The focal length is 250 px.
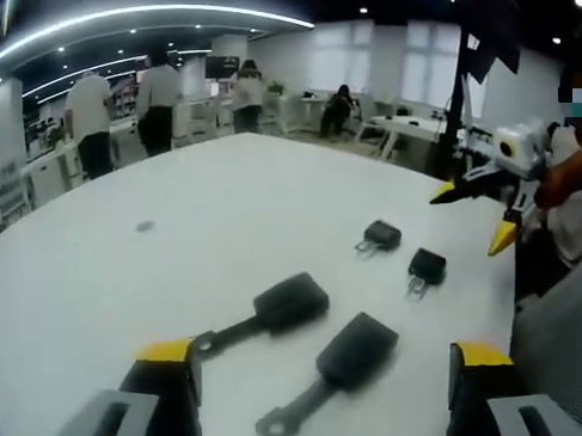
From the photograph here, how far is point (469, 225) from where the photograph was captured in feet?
1.422

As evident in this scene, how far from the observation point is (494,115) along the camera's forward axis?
2847mm

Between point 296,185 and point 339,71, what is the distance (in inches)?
204.64

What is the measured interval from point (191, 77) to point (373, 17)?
4137 millimetres

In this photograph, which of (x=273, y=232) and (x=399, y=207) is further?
(x=399, y=207)

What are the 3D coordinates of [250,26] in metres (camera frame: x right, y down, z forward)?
(-1.100, -4.415, 4.604)

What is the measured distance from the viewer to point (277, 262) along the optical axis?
350 millimetres

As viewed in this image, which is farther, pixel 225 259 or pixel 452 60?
pixel 452 60

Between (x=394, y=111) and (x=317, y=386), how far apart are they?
192.99 inches

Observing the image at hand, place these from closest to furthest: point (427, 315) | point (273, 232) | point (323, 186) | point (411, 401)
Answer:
point (411, 401)
point (427, 315)
point (273, 232)
point (323, 186)

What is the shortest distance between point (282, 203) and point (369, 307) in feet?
0.959

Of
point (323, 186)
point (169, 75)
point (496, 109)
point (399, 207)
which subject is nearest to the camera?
point (399, 207)

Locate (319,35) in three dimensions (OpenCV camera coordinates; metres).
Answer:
(0.500, -4.103, 4.571)

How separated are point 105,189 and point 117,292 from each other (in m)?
0.489

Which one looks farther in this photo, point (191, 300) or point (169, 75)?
point (169, 75)

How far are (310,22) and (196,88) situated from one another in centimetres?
296.1

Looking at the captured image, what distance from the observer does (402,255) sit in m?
0.359

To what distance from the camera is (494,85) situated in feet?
8.703

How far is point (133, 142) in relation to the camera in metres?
2.613

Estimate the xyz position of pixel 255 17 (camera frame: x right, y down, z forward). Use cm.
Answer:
(-93.4, -430.4, 415.9)

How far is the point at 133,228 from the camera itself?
0.422 m

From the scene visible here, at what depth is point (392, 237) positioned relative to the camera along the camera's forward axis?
0.368 m

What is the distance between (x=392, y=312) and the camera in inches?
10.41
